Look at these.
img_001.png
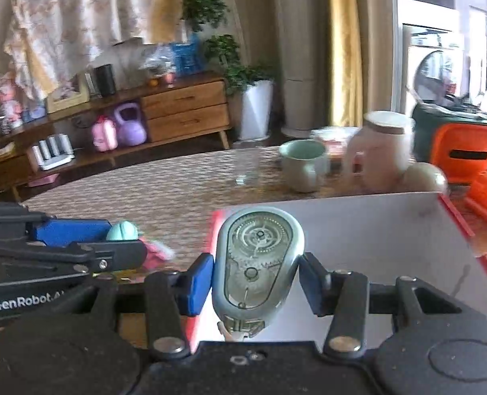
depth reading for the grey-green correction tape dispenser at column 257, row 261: 5.4 inches
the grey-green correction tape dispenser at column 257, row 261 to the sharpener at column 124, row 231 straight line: 3.8 inches
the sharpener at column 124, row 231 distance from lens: 7.2 inches
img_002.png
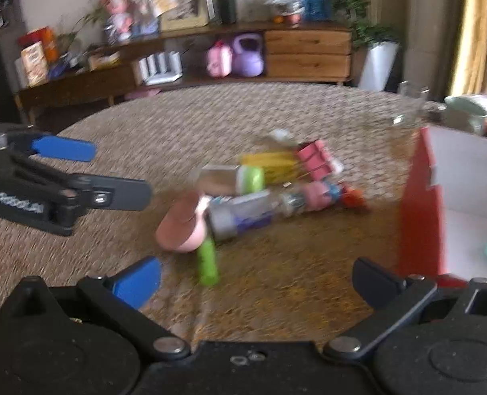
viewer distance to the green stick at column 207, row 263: 10.8 inches
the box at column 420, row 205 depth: 9.1 inches
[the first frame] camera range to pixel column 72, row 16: 54.6 inches
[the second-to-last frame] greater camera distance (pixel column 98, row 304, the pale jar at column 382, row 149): the pale jar at column 382, row 149
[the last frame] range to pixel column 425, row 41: 52.3 inches
